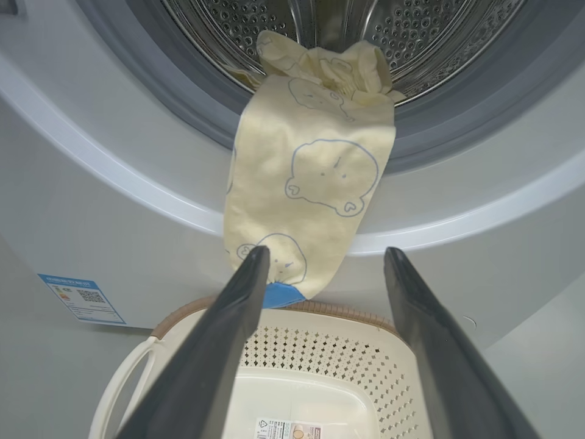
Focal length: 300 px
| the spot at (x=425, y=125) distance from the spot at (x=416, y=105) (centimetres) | 3 |
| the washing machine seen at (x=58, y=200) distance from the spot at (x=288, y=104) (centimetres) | 22 |
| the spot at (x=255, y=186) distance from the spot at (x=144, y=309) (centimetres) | 27 |
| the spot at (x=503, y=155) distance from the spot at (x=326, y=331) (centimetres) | 27 |
